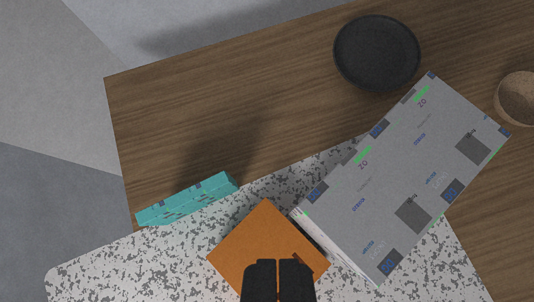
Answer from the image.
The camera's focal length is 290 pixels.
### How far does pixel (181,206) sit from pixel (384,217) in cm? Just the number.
25.5

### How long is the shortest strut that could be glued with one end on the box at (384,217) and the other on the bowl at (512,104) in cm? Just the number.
18.3

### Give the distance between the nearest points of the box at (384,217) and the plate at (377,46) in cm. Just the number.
8.5

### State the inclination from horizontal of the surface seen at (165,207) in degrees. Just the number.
0

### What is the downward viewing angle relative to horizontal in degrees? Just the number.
76

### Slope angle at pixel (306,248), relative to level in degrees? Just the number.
0

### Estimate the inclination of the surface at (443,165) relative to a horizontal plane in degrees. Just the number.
0

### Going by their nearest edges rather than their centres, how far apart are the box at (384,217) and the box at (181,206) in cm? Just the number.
8.8

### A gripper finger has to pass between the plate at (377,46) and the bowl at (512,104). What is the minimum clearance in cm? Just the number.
12.1

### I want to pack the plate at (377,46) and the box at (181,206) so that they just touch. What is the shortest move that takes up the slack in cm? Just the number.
25.4

